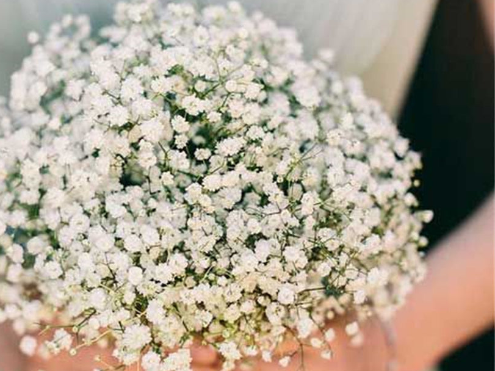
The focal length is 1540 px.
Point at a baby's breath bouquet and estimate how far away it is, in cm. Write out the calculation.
Pixel: (180, 212)
Endpoints: (30, 38), (326, 353)
Size in the image = √((326 - 30)² + (353 - 38)²) = 432 px
Real size ≈ 23.0 cm
Distance = focal length × real size / size in the image = 1540 × 23.0 / 432 = 82.0 cm
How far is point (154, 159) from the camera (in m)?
0.796
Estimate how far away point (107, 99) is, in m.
0.803
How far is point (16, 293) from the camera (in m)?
0.857
